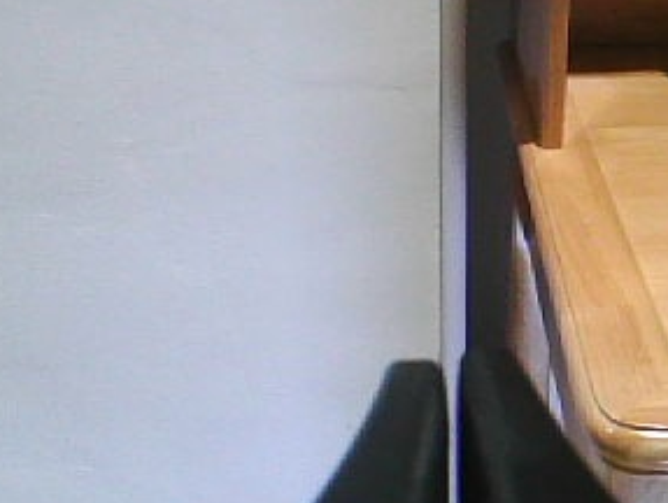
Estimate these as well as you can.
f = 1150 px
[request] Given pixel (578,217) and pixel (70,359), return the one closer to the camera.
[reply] pixel (578,217)
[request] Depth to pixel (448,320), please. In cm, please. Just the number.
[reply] 80.0
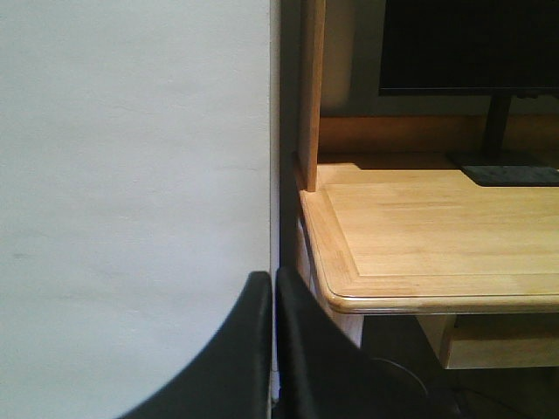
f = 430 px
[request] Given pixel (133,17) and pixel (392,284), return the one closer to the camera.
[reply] pixel (392,284)
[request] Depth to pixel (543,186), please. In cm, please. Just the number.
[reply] 75.8
